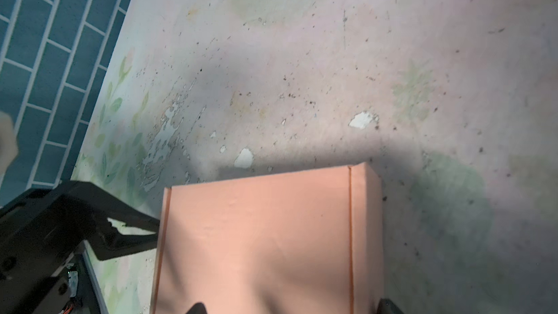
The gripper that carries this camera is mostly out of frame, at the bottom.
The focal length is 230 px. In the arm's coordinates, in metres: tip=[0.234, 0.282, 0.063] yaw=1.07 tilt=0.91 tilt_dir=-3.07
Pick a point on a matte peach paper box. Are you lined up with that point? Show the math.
Matte peach paper box: pixel (270, 250)
Going straight down, the gripper lands at: (296, 309)
Error right in the picture ≈ -0.014 m
Error up in the picture ≈ 0.023 m
Picture right, in the arm's axes = (cos(yaw), sin(yaw)) = (cos(1.07), sin(1.07)) = (0.480, 0.877)
Picture up, in the arm's axes = (-sin(yaw), cos(yaw)) = (-0.877, 0.480)
Move = error right · picture right + error up · picture up = -0.014 · (0.480, 0.877) + 0.023 · (-0.877, 0.480) = (-0.027, -0.001) m
Goal = tip + move = (0.234, 0.282) + (-0.027, -0.001) = (0.207, 0.281) m
Length of the move = √((-0.027)² + (-0.001)²) = 0.027 m
Lined up (within 0.02 m)? 0.027 ≥ 0.02, so no
